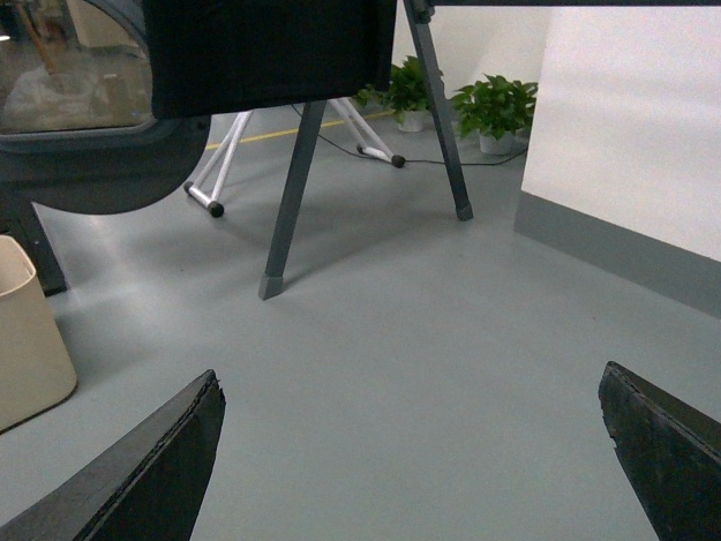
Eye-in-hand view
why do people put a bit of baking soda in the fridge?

it helps soak up unpleasant smells from food.

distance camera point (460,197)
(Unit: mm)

approx. 1316 millimetres

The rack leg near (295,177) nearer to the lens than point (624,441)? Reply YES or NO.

NO

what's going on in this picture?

it's a low view across a smooth grey floor, with dark angled legs holding up something black, a beige bin at the left, a white wall at the right and potted plants in the back.

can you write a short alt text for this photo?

a grey-floored indoor space seen from between two dark gripper fingers, with stand legs and leafy plants in the background.

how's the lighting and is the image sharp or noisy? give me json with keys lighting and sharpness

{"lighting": "indoor, fairly even, with soft shadows on the floor", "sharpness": "mostly clear, a bit soft in the background"}

